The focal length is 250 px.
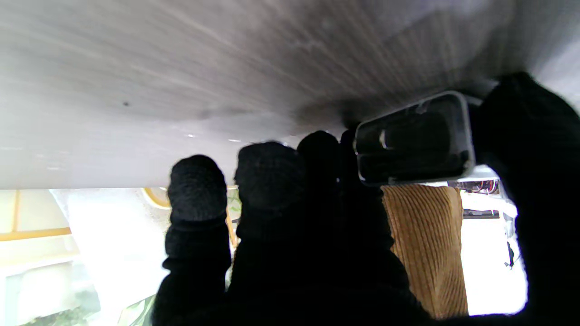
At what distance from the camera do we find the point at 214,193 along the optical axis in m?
0.090

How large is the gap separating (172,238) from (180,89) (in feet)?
0.202

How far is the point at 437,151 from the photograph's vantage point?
0.076 metres

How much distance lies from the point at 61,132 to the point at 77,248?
15.98 inches

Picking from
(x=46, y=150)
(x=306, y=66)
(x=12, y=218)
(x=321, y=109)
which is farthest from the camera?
(x=12, y=218)

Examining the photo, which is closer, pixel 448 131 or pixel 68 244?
pixel 448 131

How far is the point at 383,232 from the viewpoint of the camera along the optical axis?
0.106 meters

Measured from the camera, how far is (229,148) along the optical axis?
15.2 centimetres

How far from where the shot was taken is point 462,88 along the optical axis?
0.254 feet

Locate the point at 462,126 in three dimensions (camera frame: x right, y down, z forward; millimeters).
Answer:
(48, -10, 70)

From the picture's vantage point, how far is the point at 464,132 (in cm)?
7.0

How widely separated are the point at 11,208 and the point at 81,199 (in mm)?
78

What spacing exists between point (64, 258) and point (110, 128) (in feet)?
1.370

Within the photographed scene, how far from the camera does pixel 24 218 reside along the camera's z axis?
34.1 cm

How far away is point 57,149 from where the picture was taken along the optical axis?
0.407 feet

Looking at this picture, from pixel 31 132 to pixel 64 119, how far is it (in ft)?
0.088

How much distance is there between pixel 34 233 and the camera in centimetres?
34.5

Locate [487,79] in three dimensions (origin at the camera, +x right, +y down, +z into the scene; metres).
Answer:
(0.057, -0.024, 0.073)

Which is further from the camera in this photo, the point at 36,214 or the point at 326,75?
the point at 36,214

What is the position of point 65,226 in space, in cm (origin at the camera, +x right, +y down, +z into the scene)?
(-35.4, 10.1, 37.4)

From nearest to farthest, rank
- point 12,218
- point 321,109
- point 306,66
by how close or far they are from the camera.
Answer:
point 306,66 < point 321,109 < point 12,218

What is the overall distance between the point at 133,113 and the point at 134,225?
0.466 m
